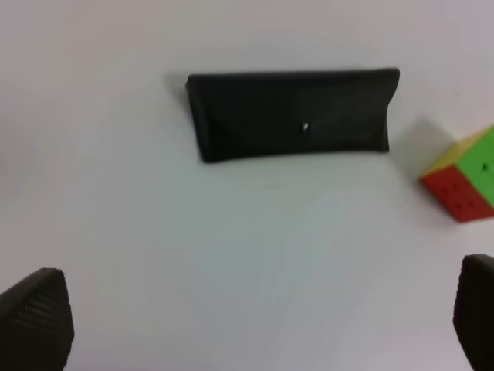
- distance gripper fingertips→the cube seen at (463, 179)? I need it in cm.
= 28.4
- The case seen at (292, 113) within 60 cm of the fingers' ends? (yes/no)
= yes
